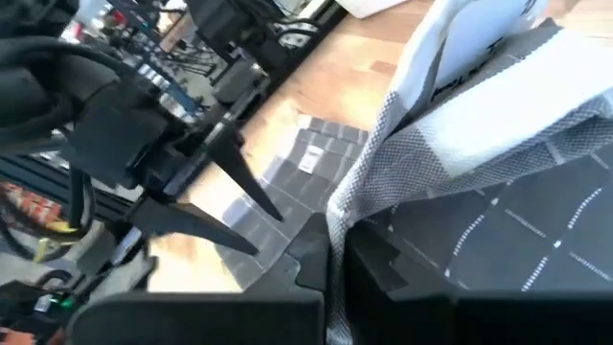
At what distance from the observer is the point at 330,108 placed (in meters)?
0.375

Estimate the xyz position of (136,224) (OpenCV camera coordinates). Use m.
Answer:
(-0.112, 0.034, 0.204)

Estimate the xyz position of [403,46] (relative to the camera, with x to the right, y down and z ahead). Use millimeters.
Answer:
(110, -144, 349)

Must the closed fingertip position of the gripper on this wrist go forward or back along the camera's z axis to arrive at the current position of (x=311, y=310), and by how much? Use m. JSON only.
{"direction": "back", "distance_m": 0.075}

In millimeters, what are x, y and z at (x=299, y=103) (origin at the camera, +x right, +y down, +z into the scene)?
(-10, -99, 437)

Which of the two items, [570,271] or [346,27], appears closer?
[570,271]

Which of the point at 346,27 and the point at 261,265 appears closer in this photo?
the point at 261,265

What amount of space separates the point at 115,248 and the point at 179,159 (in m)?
0.071

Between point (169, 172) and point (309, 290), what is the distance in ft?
0.589

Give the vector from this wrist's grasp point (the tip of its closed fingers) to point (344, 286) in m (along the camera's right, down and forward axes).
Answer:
(0.000, 0.013, -0.022)

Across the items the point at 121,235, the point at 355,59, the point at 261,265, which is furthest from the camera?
the point at 355,59

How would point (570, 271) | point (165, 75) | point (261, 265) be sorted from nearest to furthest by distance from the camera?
1. point (570, 271)
2. point (261, 265)
3. point (165, 75)

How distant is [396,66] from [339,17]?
211mm

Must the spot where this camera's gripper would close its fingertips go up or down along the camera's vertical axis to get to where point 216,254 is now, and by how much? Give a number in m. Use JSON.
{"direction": "down", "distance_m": 0.075}

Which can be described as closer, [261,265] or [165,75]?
[261,265]

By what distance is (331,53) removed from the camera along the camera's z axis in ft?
1.504

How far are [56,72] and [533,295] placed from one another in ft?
0.774

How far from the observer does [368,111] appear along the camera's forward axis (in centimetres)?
32.6

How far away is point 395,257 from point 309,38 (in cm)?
48.4

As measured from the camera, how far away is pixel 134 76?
168 millimetres

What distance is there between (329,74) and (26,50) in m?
0.326

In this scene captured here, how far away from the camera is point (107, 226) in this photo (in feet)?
0.676

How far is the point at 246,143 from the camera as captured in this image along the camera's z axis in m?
0.478

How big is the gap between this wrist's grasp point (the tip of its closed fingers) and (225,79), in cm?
15.2

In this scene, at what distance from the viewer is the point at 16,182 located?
424mm

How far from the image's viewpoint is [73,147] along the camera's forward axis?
0.158 meters

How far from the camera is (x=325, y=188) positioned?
28.4cm
